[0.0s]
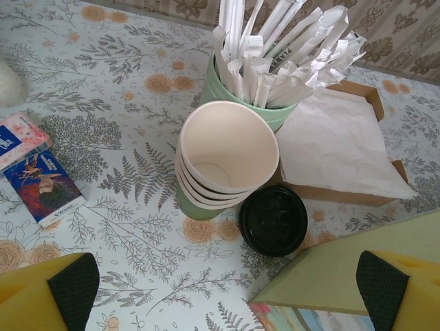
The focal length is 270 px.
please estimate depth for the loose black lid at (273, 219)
Estimated at 14.1 inches.
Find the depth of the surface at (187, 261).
The camera is 12.9 inches from the surface at (187, 261).
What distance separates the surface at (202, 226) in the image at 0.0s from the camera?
13.9 inches from the camera.
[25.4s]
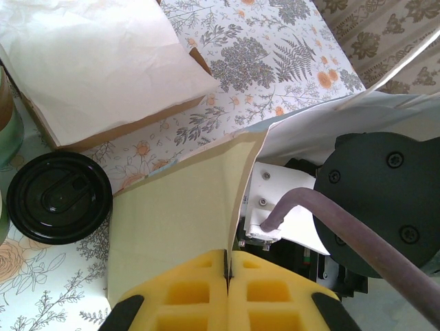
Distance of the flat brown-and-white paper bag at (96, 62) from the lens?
The depth is 12.0 inches.
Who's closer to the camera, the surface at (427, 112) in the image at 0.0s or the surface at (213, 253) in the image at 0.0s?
The surface at (213, 253) in the image at 0.0s, it seems.
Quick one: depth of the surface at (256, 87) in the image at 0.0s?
About 8.7 inches.
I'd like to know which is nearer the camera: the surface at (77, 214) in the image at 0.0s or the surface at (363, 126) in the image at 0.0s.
Pretty sure it's the surface at (77, 214) in the image at 0.0s.
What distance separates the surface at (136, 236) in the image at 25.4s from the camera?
Roughly 8.4 inches.
